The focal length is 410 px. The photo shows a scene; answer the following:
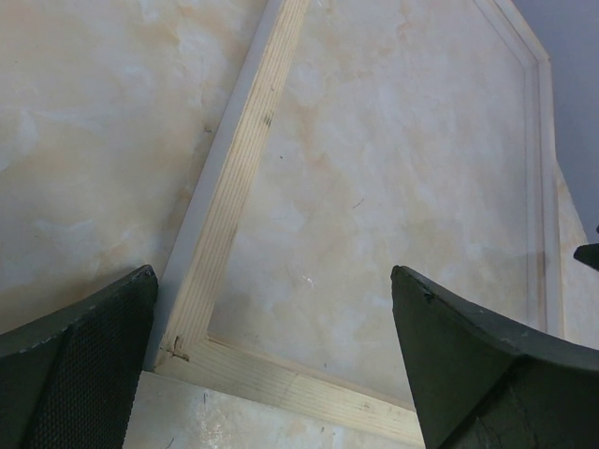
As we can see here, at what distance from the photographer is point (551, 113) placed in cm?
46.9

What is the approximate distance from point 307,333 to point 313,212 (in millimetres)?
61

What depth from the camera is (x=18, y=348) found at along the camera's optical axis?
0.230 ft

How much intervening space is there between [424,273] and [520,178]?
21.1 cm

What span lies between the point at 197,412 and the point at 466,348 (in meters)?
0.106

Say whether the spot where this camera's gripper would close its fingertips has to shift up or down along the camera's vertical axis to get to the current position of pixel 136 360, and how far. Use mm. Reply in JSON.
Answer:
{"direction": "down", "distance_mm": 23}

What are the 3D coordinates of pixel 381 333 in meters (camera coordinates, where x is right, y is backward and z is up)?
(0.046, -0.231, -0.061)

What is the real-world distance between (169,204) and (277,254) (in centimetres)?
5.7

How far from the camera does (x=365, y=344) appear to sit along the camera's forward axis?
0.220 meters

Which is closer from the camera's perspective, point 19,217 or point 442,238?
point 19,217

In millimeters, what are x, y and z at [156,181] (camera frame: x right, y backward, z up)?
(-58, -159, 17)

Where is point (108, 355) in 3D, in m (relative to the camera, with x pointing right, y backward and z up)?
(-0.049, -0.100, -0.034)

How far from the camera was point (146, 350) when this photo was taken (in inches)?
5.24

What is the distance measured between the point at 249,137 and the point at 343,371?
0.410 ft

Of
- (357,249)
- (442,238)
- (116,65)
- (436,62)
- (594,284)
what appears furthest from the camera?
(594,284)

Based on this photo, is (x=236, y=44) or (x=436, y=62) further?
(x=436, y=62)

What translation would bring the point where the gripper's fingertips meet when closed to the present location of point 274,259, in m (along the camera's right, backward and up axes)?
(-0.002, -0.042, 0.003)

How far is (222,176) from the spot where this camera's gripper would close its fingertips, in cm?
4.6

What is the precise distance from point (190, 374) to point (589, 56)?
0.573 metres

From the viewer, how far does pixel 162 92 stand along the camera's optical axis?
0.553ft

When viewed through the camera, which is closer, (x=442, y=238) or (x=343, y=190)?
(x=343, y=190)

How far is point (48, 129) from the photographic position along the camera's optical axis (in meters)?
0.136

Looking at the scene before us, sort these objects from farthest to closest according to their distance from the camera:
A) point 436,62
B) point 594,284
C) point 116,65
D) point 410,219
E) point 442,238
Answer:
point 594,284 → point 436,62 → point 442,238 → point 410,219 → point 116,65

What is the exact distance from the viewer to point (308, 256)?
8.06 inches

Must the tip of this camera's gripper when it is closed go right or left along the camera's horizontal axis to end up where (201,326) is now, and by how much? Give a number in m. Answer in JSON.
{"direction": "left", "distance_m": 0.025}

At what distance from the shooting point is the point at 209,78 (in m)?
0.186

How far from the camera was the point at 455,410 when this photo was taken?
0.327 feet
